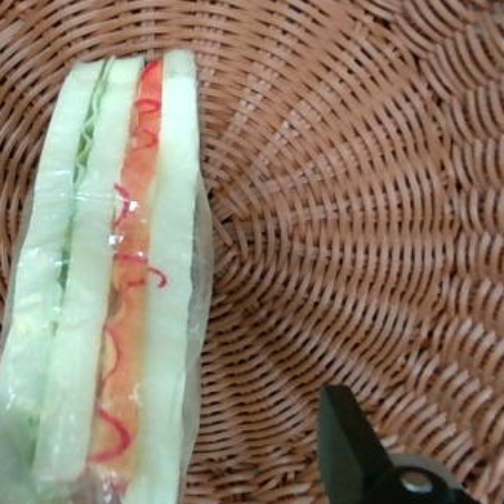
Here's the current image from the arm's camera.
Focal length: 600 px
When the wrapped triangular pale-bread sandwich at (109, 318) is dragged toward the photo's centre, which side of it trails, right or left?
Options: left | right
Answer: left
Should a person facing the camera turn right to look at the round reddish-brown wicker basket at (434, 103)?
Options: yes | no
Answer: no
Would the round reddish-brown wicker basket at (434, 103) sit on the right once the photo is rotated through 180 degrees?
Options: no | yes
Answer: no
